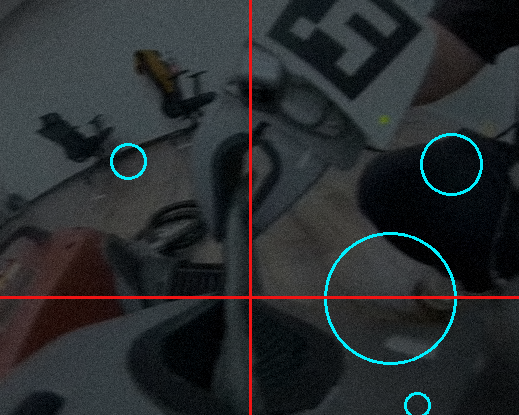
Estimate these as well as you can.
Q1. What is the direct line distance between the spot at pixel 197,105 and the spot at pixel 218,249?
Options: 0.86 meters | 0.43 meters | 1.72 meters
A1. 1.72 meters

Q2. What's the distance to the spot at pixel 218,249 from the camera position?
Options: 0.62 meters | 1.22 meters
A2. 0.62 meters

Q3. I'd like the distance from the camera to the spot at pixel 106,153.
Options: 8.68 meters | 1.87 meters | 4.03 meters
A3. 1.87 meters

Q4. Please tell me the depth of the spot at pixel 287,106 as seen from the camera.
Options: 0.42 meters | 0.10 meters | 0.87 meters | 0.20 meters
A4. 0.10 meters

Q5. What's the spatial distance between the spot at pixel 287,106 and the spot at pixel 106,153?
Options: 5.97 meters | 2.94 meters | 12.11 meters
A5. 2.94 meters

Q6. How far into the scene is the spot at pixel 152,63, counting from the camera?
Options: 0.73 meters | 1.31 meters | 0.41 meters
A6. 1.31 meters

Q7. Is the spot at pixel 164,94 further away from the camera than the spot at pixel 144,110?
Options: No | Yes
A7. No

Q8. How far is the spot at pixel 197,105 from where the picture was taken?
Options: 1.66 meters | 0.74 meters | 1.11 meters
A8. 1.66 meters

